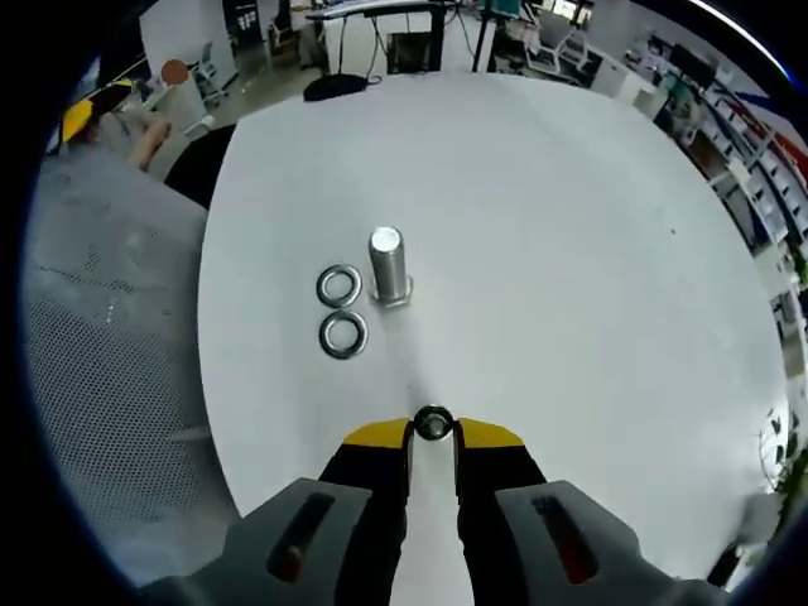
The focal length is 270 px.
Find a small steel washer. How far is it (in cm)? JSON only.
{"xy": [337, 316], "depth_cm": 18.5}
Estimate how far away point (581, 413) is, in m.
0.165
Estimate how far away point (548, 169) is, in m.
0.268
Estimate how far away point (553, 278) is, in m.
0.208
